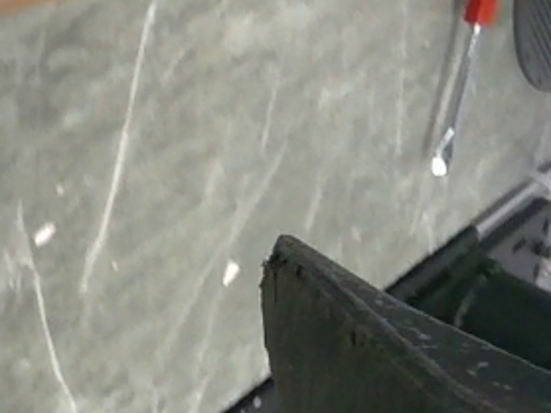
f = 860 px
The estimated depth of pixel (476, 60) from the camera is 0.459 meters.
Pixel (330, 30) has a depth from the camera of 0.348 meters.
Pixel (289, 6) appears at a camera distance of 0.321 meters.
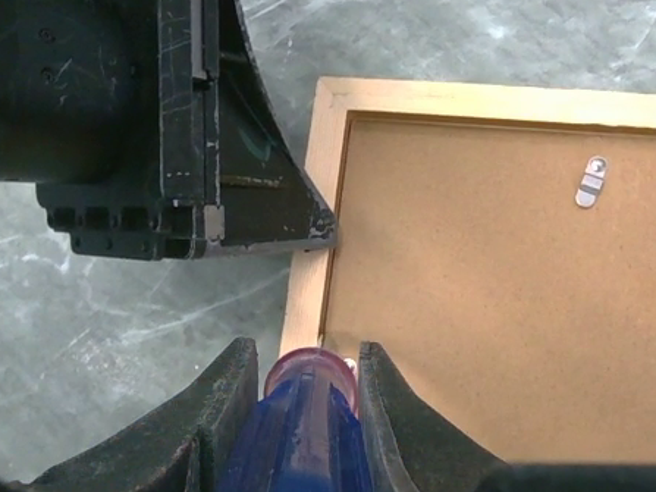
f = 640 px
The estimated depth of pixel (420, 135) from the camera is 0.273 meters.
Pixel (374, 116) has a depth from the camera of 0.273 meters.
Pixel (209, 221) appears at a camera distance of 0.169 meters.
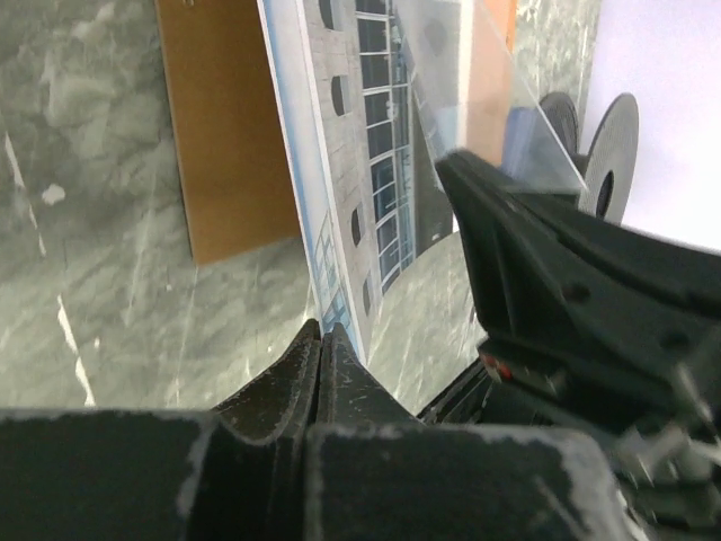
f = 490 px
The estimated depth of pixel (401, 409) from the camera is 0.084 meters.
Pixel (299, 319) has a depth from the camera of 0.280 meters.
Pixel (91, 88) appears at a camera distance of 0.167 meters.
